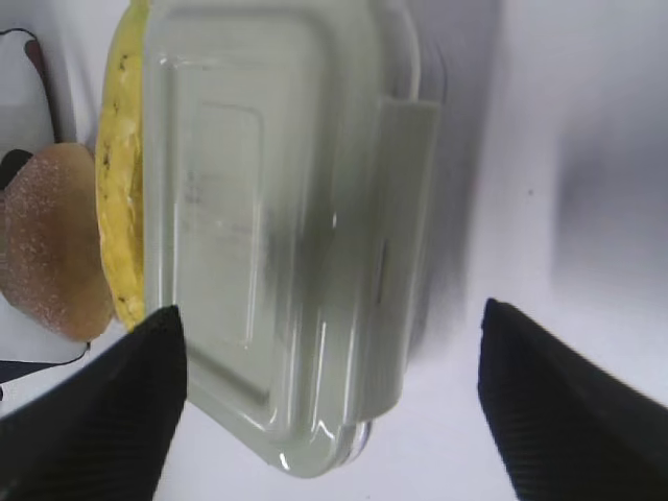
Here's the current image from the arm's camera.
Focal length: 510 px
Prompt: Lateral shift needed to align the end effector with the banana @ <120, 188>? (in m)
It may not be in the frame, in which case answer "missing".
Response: Left 0.096 metres.

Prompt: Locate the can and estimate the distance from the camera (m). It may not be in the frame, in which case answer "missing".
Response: missing

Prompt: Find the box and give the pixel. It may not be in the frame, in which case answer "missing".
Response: <271, 209>

